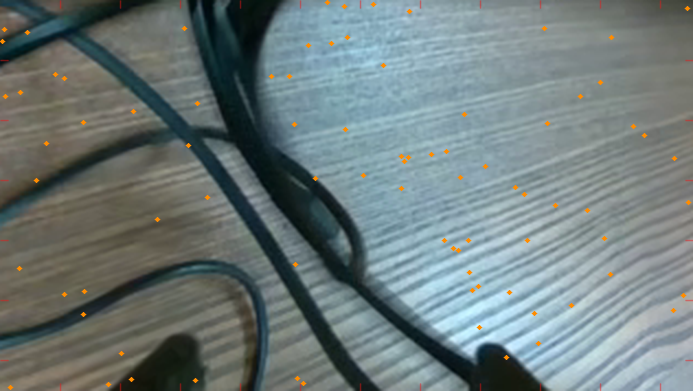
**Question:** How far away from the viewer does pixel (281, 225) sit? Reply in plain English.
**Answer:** The camera is 23.4 cm from pixel (281, 225).

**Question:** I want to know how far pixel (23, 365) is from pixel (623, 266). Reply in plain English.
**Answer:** I'd say 28.4 cm.

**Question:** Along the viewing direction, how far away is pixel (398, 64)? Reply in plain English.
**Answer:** It's 25.3 cm away.

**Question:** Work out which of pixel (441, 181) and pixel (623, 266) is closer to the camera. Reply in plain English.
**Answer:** That's pixel (441, 181).

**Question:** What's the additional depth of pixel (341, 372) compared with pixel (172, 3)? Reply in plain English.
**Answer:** It's 6.3 cm farther away.

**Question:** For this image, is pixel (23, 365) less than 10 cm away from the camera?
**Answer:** No

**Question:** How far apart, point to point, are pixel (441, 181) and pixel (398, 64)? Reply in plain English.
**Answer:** Roughly 5.0 cm.

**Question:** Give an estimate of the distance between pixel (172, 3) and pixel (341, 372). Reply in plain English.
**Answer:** Approximately 14.1 cm.

